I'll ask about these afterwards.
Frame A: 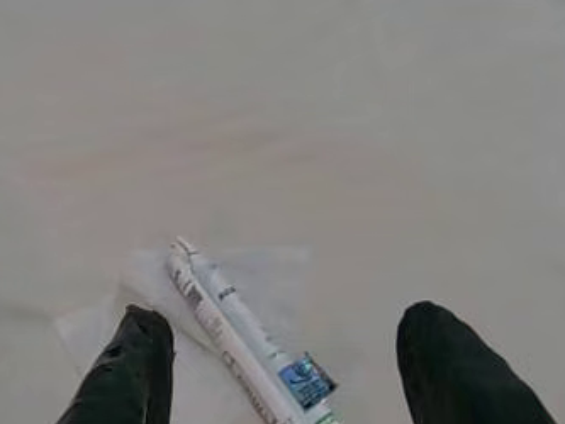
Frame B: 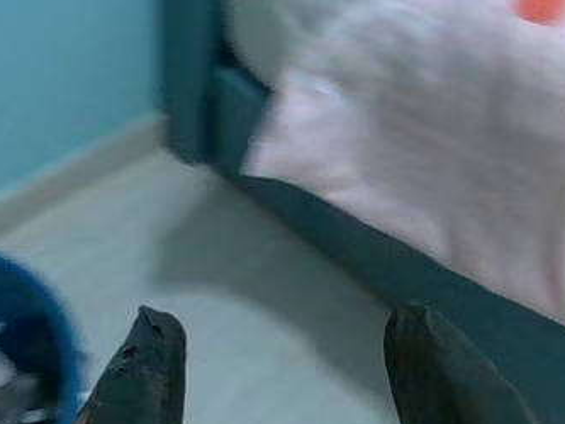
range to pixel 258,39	90.6 centimetres
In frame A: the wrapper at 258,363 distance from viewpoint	34.7 centimetres
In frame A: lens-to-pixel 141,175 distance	41.7 centimetres
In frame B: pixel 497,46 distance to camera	56.0 centimetres
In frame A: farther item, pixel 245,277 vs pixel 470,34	Pixel 470,34
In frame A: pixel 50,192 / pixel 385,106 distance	21.0 centimetres
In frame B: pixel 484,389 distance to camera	8.2 centimetres
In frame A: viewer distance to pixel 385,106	43.6 centimetres
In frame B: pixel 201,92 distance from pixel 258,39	15.9 centimetres
